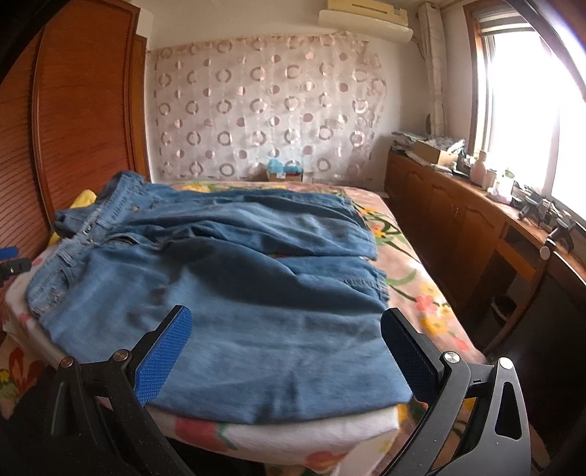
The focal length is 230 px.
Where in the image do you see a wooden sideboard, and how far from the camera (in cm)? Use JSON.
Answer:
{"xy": [476, 227], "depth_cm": 89.9}

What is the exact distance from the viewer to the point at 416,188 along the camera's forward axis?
153.2cm

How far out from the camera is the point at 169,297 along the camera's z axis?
22.2cm

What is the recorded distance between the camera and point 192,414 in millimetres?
128

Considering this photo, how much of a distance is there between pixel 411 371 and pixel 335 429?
112 mm

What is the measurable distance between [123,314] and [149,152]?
2.40 meters

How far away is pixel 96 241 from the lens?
31.4 centimetres

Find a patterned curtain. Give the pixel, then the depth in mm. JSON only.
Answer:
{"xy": [267, 109], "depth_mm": 1803}

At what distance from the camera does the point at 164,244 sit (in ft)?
1.03

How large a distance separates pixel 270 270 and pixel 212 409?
0.504ft

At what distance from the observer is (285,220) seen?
1.363 feet

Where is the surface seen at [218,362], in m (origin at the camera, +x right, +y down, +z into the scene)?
(-0.062, 0.109, 0.179)

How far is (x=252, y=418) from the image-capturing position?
0.13 m

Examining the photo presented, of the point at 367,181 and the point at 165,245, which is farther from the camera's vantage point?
the point at 367,181

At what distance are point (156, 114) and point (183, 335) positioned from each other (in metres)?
2.47

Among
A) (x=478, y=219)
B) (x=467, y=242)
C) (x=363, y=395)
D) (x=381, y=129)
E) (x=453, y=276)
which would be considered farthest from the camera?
(x=381, y=129)

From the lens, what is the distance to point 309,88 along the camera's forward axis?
5.522ft

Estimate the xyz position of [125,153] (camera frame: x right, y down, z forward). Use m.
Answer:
(-0.990, -0.552, 1.054)

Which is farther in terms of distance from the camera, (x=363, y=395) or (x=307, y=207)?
(x=307, y=207)
